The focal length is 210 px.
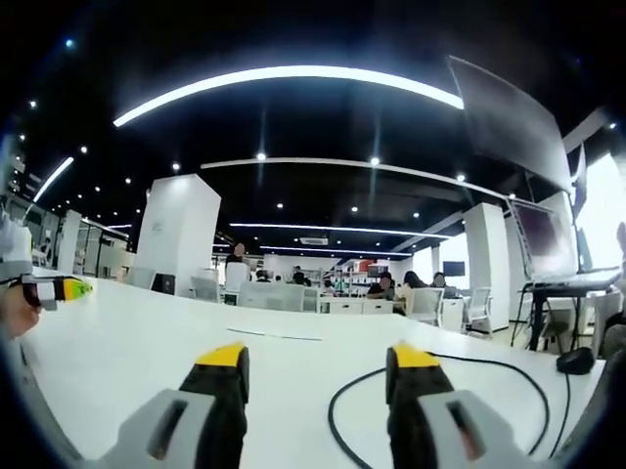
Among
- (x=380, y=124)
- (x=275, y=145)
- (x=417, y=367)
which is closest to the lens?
(x=417, y=367)

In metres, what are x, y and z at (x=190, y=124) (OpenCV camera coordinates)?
(-1.762, -1.760, 2.103)

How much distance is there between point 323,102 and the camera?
77.22 inches

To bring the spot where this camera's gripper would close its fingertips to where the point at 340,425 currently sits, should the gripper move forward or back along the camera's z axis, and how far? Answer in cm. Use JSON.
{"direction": "forward", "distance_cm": 3.3}

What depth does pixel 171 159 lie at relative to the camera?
275.8cm

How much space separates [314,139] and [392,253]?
3.990m

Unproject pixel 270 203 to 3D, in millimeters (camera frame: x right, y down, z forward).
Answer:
(-1055, -1071, 4659)

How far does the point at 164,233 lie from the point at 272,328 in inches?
118.22

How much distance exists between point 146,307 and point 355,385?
0.824 m

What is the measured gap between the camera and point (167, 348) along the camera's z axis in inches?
11.84

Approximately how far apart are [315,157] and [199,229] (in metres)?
2.263

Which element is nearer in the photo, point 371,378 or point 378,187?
point 371,378

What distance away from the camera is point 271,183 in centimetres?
382.3

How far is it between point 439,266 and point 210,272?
5964 mm

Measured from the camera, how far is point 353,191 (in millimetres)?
3951

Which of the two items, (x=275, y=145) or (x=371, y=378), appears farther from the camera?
(x=275, y=145)

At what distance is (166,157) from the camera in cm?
267.6

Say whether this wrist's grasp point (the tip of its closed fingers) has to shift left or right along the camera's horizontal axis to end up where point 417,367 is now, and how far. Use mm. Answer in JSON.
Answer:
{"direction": "right", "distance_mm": 37}

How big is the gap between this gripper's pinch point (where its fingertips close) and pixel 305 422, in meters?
0.140

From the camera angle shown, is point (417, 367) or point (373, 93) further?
point (373, 93)

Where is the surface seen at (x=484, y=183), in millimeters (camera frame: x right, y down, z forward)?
(3276, -1289, 2843)

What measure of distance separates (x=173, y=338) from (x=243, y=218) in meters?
5.412

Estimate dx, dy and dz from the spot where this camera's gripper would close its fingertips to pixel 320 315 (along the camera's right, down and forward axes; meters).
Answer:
(0.014, 0.299, 0.946)

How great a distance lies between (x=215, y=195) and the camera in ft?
11.759

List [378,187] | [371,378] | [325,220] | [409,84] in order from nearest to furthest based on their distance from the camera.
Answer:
1. [371,378]
2. [409,84]
3. [378,187]
4. [325,220]

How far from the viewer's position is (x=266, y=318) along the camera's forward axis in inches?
34.33

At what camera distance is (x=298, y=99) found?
1.923m
